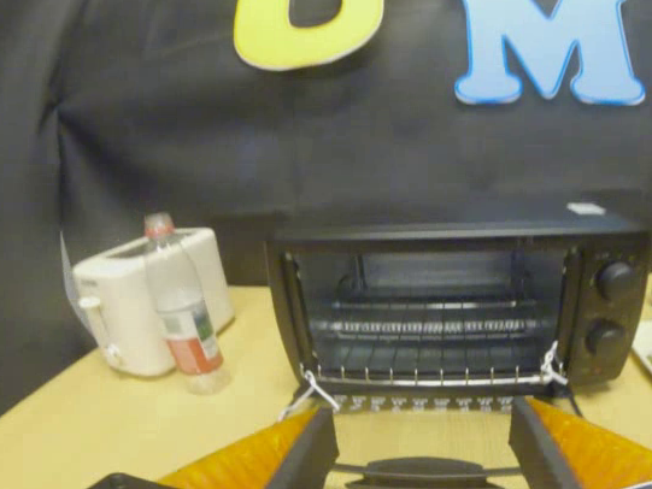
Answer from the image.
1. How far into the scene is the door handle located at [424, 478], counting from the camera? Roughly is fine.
25 cm
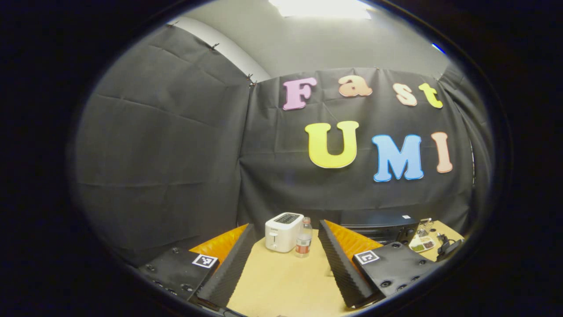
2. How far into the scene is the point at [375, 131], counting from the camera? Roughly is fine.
75 cm
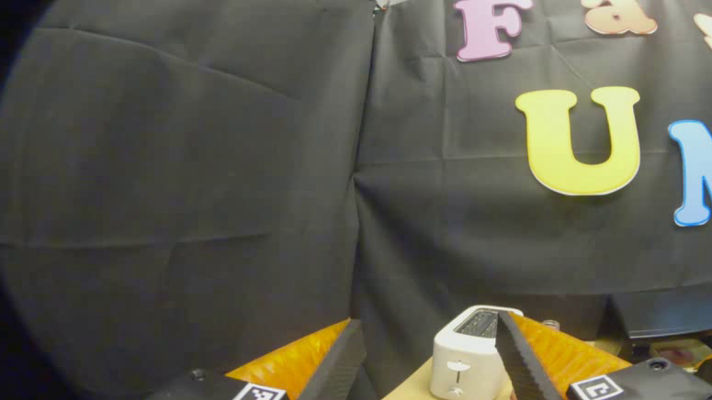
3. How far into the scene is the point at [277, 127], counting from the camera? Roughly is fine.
73 cm
